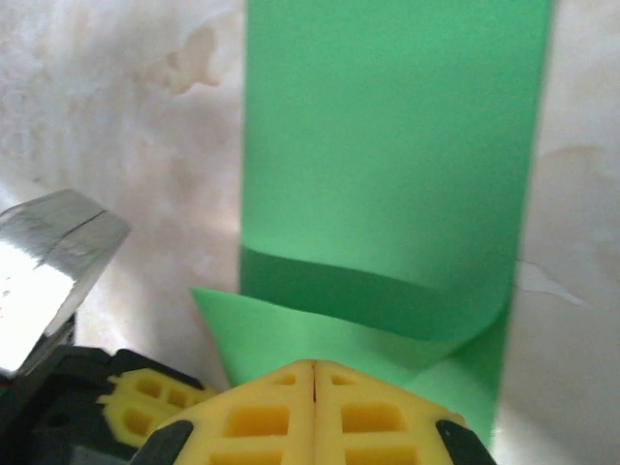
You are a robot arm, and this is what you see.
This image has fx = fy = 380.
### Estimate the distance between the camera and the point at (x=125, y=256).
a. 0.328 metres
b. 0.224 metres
b.

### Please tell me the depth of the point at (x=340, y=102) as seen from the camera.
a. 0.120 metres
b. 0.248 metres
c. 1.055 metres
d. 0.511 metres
a.

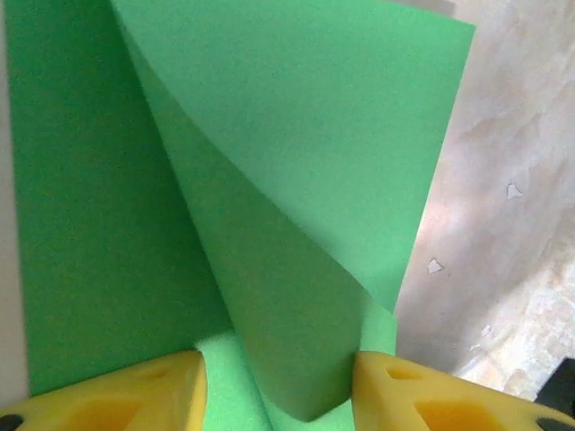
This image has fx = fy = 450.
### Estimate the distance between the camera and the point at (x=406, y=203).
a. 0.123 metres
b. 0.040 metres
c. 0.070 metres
a.

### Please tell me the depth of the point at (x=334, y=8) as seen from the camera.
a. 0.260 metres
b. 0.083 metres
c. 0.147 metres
b.

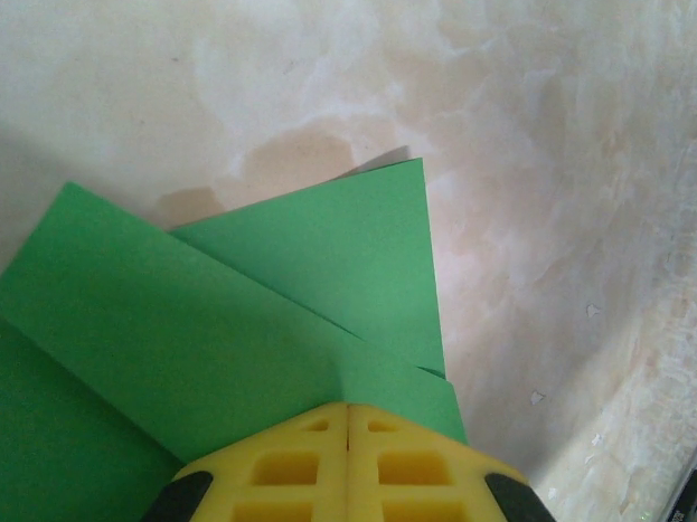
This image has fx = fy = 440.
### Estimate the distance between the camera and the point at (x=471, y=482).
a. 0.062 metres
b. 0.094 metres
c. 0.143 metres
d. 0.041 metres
a.

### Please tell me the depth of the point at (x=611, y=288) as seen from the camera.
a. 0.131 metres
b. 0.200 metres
b.

